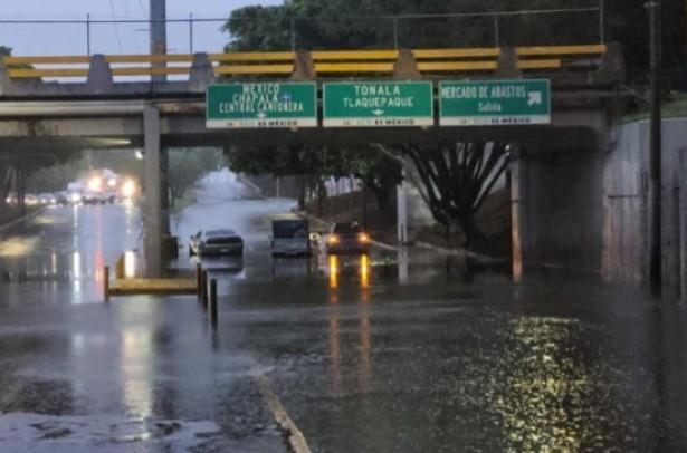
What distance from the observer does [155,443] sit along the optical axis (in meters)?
9.64

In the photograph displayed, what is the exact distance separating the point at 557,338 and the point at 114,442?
9.18 meters

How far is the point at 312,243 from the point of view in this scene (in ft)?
188

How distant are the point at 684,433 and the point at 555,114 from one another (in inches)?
966

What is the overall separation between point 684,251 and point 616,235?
5.82 metres

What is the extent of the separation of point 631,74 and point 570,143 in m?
3.19

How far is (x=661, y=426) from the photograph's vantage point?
10180 mm

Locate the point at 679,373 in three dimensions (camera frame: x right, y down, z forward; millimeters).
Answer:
(4110, 1796, 13281)

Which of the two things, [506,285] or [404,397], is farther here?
[506,285]

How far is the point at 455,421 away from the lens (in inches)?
418

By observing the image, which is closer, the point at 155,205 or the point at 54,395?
the point at 54,395

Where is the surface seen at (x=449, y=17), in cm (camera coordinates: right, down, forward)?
(366, -722, 3747)

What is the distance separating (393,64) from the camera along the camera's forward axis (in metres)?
33.1

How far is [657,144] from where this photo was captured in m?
26.9

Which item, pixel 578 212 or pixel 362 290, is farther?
pixel 578 212

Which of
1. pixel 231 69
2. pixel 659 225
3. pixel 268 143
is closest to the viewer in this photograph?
pixel 659 225

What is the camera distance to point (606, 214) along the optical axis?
3244cm

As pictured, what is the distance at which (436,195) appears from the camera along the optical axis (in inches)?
2131

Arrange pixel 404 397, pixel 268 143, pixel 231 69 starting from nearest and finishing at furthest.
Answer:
pixel 404 397 < pixel 231 69 < pixel 268 143

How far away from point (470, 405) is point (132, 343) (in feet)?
26.4

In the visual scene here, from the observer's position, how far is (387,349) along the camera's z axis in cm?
1620

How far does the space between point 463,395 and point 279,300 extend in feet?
47.3

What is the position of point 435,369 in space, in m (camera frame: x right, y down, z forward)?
(1.18, 1.86, 14.05)
